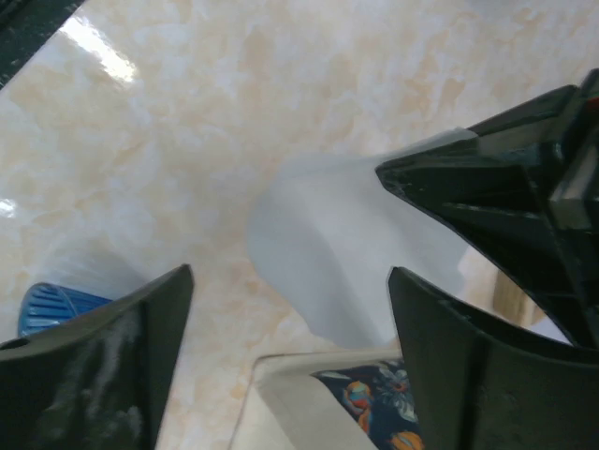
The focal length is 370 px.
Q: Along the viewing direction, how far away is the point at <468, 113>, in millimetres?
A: 372 millimetres
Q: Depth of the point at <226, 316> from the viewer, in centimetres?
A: 31.0 centimetres
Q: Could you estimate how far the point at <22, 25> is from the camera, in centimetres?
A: 18.4 centimetres
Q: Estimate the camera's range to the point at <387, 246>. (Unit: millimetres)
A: 379 millimetres
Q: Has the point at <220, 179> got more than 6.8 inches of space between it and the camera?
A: yes
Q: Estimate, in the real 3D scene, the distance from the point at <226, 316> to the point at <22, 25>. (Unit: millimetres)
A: 231 millimetres
